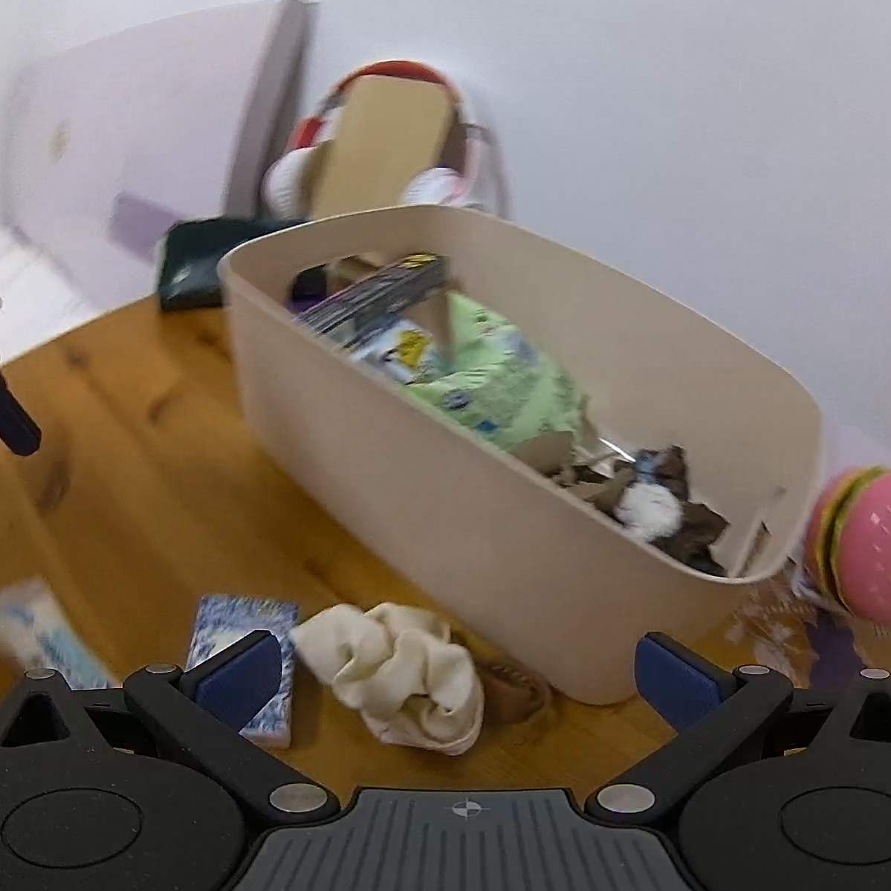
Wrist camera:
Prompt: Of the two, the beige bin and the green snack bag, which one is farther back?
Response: Of the beige bin and the green snack bag, the one farther from the camera is the green snack bag.

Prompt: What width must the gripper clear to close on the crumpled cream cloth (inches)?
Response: Width-wise, the crumpled cream cloth comes in at 3.1 inches.

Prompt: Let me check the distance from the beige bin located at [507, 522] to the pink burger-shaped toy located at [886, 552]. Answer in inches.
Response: The beige bin and the pink burger-shaped toy sit about 8.9 inches from each other.

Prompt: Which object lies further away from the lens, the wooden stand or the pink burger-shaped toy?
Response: As for the wooden stand and the pink burger-shaped toy, the farther away is the wooden stand.

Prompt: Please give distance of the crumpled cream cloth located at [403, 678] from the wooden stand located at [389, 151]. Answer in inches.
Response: The actual distance between the crumpled cream cloth and the wooden stand is close to 17.9 inches.

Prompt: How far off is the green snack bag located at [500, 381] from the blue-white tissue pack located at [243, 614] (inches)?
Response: The straight-line distance between the blue-white tissue pack and the green snack bag is 6.6 inches.

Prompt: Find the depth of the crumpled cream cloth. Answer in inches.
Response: From the viewpoint of this photo, the crumpled cream cloth is 7.8 inches away.

